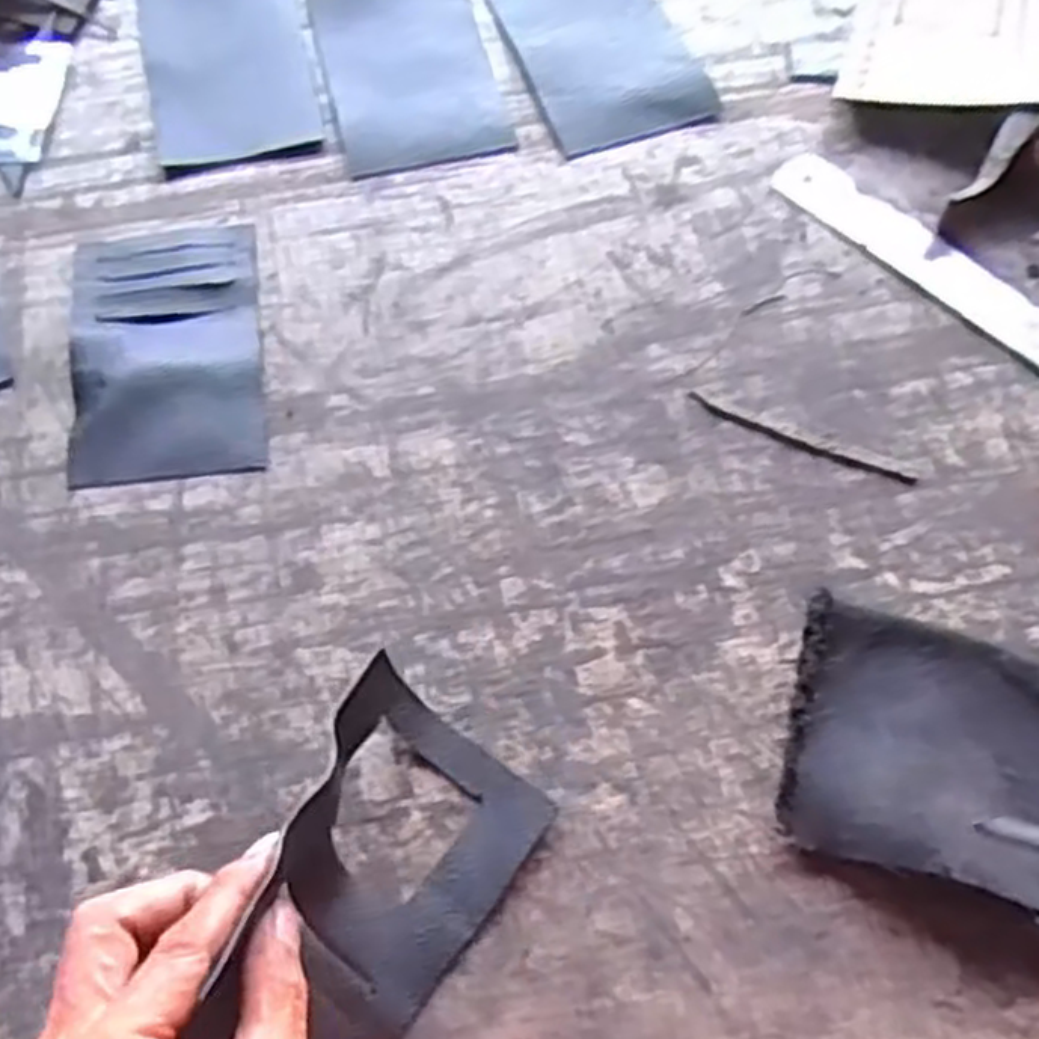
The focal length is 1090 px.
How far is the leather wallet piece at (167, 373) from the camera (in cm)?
45.8
